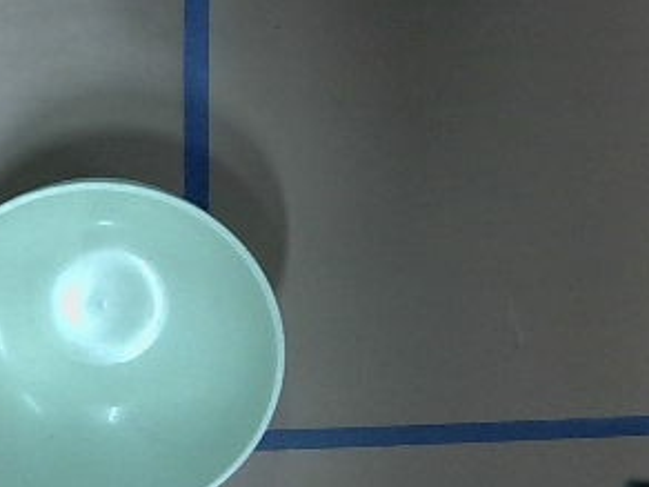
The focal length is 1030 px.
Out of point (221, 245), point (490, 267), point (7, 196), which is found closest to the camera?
point (221, 245)

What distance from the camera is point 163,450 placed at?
412mm

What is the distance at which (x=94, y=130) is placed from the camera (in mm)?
399

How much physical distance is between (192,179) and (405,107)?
91 millimetres

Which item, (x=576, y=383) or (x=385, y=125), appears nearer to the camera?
(x=385, y=125)

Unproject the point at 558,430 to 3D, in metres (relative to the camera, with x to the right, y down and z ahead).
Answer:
(0.103, 0.082, 0.484)

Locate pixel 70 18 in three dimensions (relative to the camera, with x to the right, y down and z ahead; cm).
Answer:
(-9.7, -8.6, 38.2)

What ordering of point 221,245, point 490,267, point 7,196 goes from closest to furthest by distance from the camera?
point 221,245
point 7,196
point 490,267

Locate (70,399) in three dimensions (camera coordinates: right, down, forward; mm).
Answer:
(-104, 63, 420)

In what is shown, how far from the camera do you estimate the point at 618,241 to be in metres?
0.457

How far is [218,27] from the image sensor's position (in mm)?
394

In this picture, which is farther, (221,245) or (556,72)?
(556,72)

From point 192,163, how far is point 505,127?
5.10 inches

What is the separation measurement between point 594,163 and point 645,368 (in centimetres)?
10.0

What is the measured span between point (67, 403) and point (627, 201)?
249 mm

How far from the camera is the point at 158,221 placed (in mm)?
389

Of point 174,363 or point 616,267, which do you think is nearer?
point 174,363

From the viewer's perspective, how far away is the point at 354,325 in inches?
17.65

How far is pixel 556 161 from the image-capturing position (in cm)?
43.9

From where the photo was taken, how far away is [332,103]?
1.355ft

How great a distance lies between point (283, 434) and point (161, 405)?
6.4 centimetres

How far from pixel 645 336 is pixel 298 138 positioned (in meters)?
0.181

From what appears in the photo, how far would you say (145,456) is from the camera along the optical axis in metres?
0.412
